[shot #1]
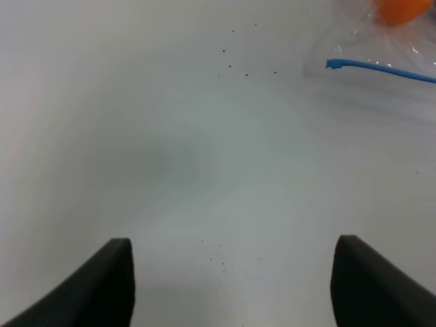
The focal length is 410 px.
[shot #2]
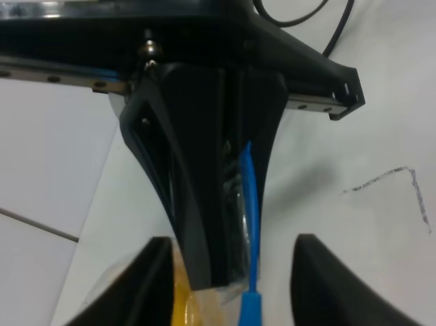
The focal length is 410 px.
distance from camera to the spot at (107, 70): 146 millimeters
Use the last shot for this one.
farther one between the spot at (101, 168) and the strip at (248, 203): The spot at (101, 168)
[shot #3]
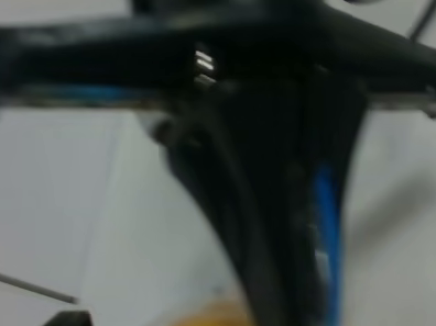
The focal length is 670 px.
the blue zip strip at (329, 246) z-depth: 193 millimeters
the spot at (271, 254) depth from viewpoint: 192 millimeters
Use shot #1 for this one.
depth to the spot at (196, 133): 391 millimeters
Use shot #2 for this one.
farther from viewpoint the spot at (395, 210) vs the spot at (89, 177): The spot at (89, 177)
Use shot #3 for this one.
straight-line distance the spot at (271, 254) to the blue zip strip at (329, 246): 17 millimeters
